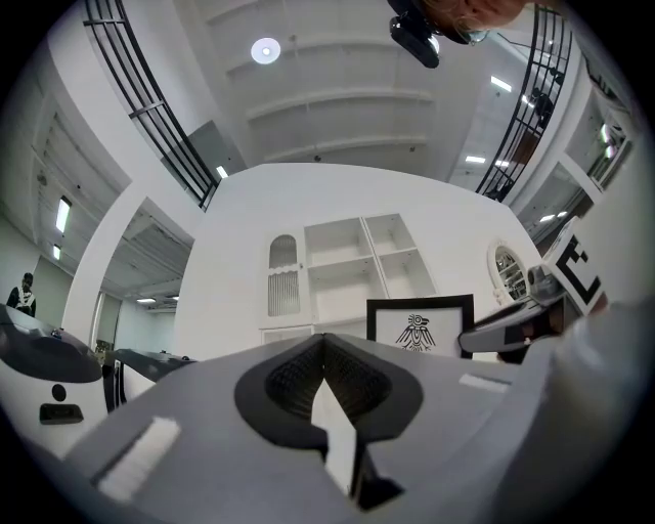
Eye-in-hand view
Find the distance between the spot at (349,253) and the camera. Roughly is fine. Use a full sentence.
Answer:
Along the camera's viewing axis, the spot at (349,253) is 1.2 m out.
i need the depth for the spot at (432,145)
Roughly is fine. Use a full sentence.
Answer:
The spot at (432,145) is at a depth of 3.4 m.
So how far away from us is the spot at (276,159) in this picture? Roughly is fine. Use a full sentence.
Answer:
Measured from the camera, the spot at (276,159) is 4.0 m away.
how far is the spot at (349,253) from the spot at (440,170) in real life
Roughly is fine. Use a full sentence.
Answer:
The 3D distance between the spot at (440,170) and the spot at (349,253) comes to 5.2 m.
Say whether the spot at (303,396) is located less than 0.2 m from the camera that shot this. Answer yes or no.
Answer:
Yes.
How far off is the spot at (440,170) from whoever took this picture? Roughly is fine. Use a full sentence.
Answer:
Along the camera's viewing axis, the spot at (440,170) is 3.8 m out.
